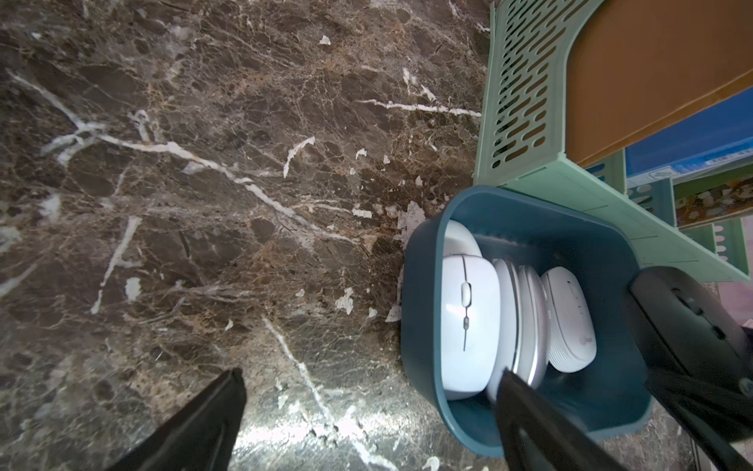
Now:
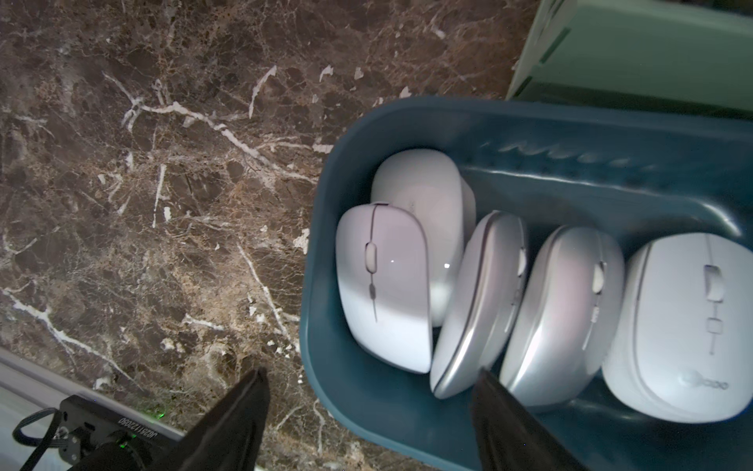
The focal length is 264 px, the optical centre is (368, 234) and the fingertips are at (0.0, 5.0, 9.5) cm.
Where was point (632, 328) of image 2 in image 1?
[556, 319]
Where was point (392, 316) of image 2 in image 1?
[477, 341]
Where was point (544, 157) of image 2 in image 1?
[504, 228]
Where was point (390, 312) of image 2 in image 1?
[476, 339]
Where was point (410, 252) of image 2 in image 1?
[491, 287]
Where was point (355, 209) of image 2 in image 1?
[447, 259]
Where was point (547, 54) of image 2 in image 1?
[525, 175]
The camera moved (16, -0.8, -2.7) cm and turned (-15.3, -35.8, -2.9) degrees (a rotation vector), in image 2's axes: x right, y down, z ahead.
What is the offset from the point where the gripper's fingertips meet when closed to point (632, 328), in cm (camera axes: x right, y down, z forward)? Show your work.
Same point in image 1: (556, 319)
Lens distortion: small
Corrected for the turn = (556, 319) rotated by (15.3, 35.8, 2.9) degrees = (1047, 332)
Disparity in x = 1047 - 632 = 415 px
Pixels from centre = 1047 - 368 = 679 px
Depth = (focal length * move right - pixels from centre * move ahead) / disparity = (264 * 16 - 679 * (-2.7)) / 415 = (4224 - (-1833.3)) / 415 = 6057.3 / 415 = 14.6 cm
Right of the camera ~ 14.7 cm
Down from the camera ~ 4.9 cm
Offset = (right, down, depth) - fingertips = (14.7, 4.9, 14.6) - (0.0, 5.0, 9.5) = (14.7, -0.1, 5.1) cm
Would the fingertips close on that exact spot? no
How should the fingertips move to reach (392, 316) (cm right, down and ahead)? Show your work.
Same point in image 1: (477, 341)
Lens distortion: small
Corrected for the turn = (477, 341) rotated by (15.3, 35.8, 2.9) degrees = (748, 320)
Disparity in x = 748 - 392 = 356 px
Pixels from centre = 748 - 368 = 380 px
Depth = (focal length * move right - pixels from centre * move ahead) / disparity = (264 * 16 - 380 * (-2.7)) / 356 = (4224 - (-1026)) / 356 = 5250 / 356 = 14.7 cm
Right of the camera ~ 1.3 cm
Down from the camera ~ 4.3 cm
Offset = (right, down, depth) - fingertips = (1.3, 4.3, 14.7) - (0.0, 5.0, 9.5) = (1.3, -0.7, 5.2) cm
Would the fingertips close on that exact spot? no
